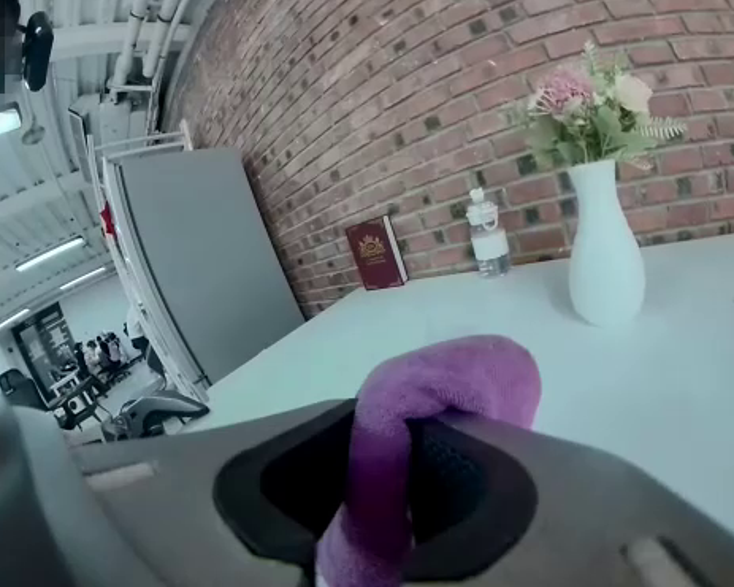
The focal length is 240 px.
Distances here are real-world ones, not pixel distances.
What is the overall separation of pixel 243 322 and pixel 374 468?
956 millimetres

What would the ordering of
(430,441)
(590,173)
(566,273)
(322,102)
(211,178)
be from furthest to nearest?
(211,178), (322,102), (566,273), (590,173), (430,441)

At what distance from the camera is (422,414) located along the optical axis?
0.269ft

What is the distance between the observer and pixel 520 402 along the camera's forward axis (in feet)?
0.300

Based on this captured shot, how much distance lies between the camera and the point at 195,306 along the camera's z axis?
2.504 feet

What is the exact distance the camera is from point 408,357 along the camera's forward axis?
9.7cm

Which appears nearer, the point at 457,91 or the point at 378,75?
the point at 457,91

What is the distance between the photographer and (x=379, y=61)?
1.617 feet

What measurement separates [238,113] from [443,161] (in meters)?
1.014

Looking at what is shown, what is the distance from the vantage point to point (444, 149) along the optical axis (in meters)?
0.524

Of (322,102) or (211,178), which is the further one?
(211,178)

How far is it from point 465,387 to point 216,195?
1071mm

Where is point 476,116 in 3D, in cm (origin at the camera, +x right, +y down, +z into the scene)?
(25.2, -41.2, 44.5)

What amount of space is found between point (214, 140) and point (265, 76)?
582 millimetres

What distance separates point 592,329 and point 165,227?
44.49 inches

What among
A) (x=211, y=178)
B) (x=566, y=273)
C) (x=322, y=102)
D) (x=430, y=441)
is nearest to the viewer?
(x=430, y=441)

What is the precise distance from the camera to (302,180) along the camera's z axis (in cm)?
84.5

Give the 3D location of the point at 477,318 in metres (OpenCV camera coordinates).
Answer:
(0.193, 0.044, 0.394)

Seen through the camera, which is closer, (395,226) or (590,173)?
(590,173)

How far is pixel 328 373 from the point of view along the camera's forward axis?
415 mm

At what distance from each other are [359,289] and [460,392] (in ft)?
2.669

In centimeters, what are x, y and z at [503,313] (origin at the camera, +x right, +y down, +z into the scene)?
(23.1, 3.6, 37.2)

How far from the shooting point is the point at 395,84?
19.96 inches
